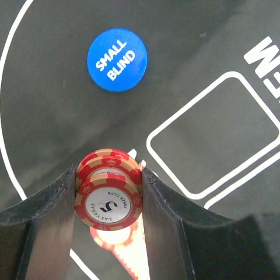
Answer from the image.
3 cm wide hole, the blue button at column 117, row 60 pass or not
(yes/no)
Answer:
no
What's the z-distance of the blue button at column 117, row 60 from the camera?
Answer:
Its depth is about 7.3 in.
